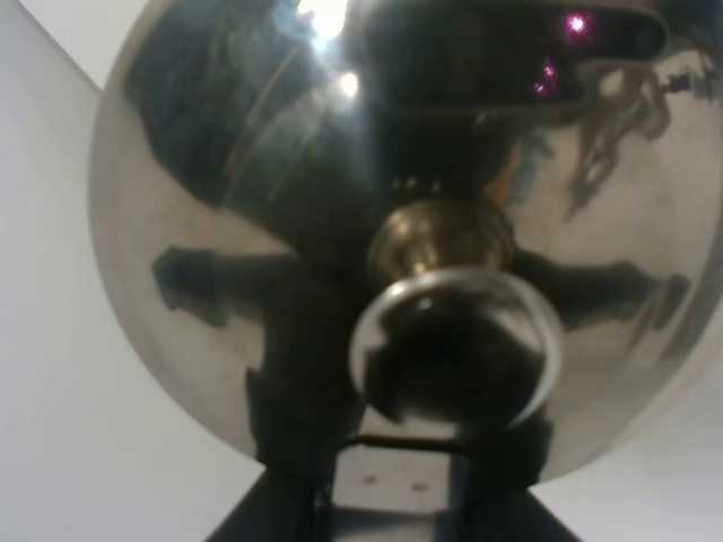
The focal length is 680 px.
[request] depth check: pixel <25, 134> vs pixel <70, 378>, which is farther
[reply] pixel <25, 134>
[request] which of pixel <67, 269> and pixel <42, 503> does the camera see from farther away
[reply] pixel <67, 269>
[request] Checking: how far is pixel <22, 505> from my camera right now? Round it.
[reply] roughly 29 centimetres
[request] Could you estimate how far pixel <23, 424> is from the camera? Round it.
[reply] roughly 31 centimetres
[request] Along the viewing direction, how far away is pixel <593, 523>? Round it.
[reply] roughly 28 centimetres
